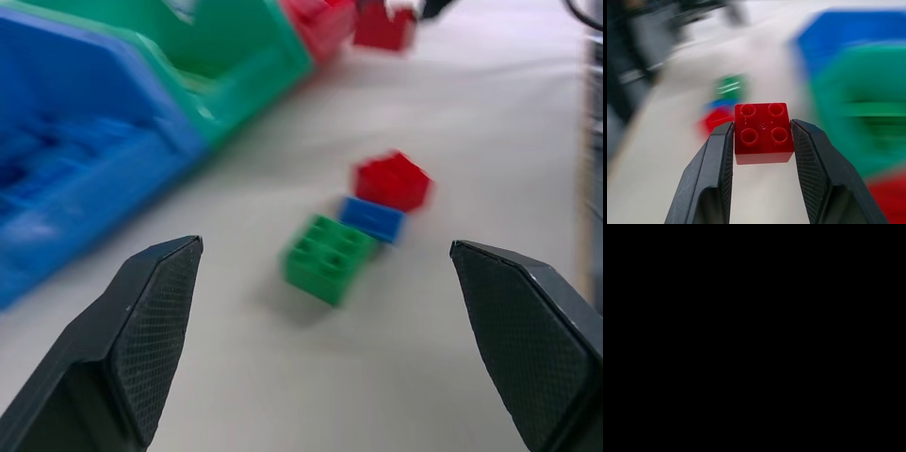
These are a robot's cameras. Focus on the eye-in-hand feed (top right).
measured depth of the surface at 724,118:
19 cm
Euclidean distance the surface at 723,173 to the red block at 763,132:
4 cm
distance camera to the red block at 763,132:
10 cm
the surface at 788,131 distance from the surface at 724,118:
10 cm
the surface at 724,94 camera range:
23 cm
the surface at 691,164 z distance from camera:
6 cm
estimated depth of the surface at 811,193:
7 cm
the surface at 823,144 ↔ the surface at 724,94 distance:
17 cm
